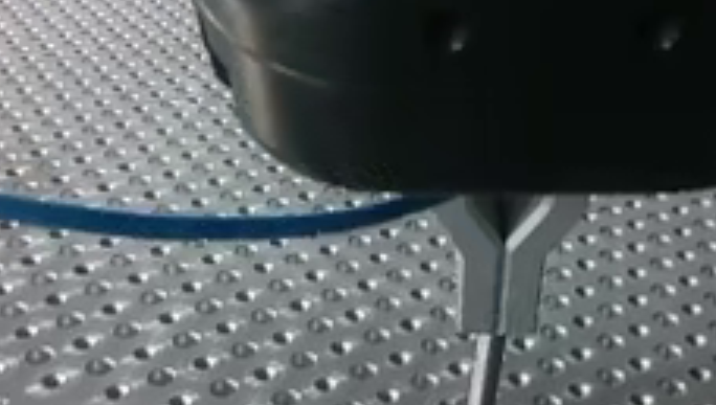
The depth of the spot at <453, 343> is 32.1 centimeters.
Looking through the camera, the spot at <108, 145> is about 44.1 centimeters away.
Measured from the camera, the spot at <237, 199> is 40.4 centimeters away.
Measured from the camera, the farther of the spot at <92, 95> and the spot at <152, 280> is the spot at <92, 95>.
